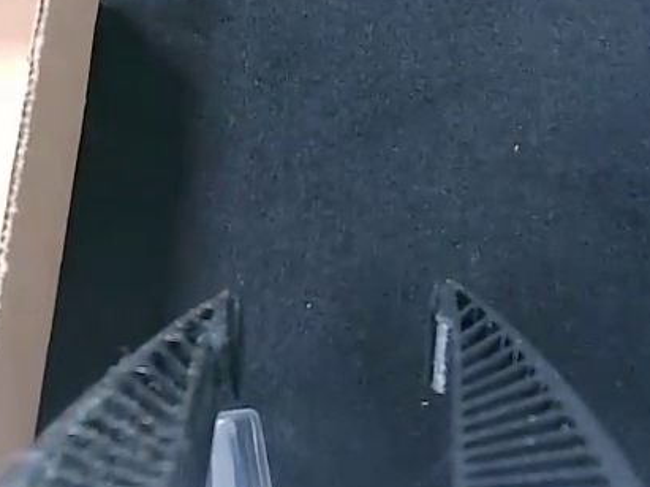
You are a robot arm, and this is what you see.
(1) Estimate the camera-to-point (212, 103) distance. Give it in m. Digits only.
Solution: 0.197
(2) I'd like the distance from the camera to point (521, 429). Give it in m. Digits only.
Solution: 0.099
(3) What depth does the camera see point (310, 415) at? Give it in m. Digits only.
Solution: 0.180
